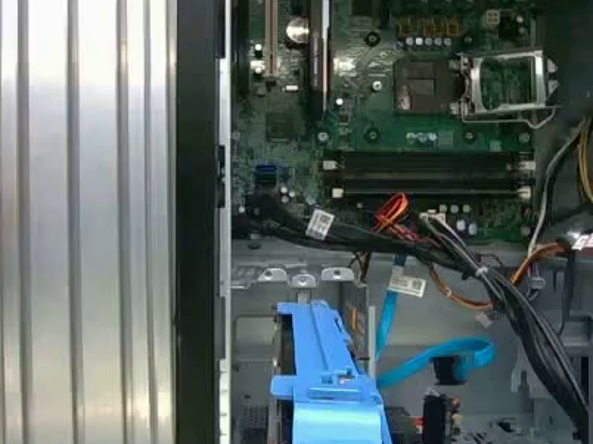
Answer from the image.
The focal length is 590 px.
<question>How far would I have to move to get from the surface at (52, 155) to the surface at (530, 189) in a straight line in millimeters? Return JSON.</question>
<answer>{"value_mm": 372}</answer>
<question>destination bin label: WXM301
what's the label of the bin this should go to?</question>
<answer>WXM301</answer>
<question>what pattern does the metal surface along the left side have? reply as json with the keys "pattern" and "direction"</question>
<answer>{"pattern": "ridges", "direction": "vertical"}</answer>
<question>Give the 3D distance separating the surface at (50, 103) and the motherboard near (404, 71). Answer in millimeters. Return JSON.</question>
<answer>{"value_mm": 280}</answer>
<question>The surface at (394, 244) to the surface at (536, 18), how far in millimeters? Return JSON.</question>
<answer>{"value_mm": 226}</answer>
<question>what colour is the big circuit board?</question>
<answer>green</answer>
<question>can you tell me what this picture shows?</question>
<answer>it's a view into an opened computer case, with a circuit board at the top, bundles of cables across the middle and a blue plastic bracket near the bottom.</answer>
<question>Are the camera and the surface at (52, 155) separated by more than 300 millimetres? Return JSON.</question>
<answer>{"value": true}</answer>
